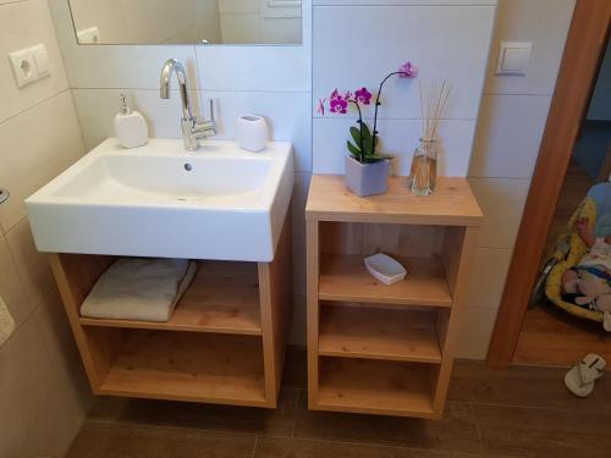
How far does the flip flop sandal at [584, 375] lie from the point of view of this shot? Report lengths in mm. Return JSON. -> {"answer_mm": 2432}
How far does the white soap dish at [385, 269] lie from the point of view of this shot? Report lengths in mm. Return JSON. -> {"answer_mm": 2113}
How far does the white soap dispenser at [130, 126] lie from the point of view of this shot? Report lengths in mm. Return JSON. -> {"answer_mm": 2136}
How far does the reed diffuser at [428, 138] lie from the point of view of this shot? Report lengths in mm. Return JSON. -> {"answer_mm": 2021}
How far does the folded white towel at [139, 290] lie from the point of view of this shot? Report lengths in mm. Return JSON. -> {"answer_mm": 2104}
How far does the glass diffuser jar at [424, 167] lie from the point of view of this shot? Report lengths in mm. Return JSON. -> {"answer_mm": 1955}
